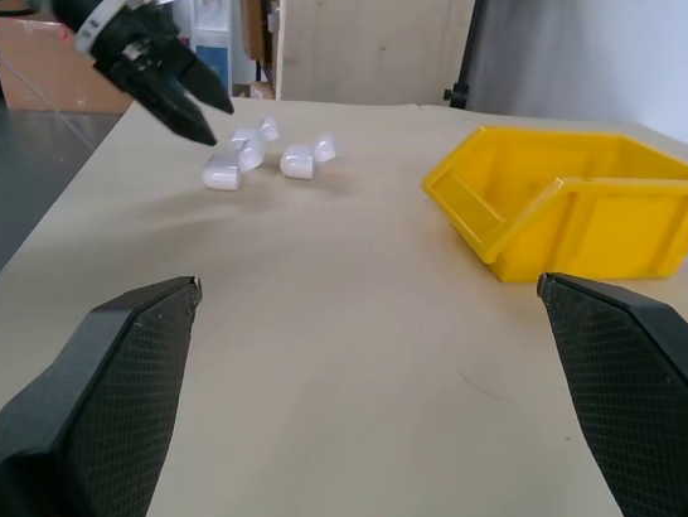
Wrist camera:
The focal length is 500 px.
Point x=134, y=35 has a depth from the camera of 34 cm.
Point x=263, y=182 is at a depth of 44 cm.
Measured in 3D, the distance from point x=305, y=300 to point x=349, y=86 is 80 cm.
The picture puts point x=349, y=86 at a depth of 100 cm.
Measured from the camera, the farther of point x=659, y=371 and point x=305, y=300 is point x=305, y=300.
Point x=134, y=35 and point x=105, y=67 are 3 cm apart.
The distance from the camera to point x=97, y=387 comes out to 6 cm.
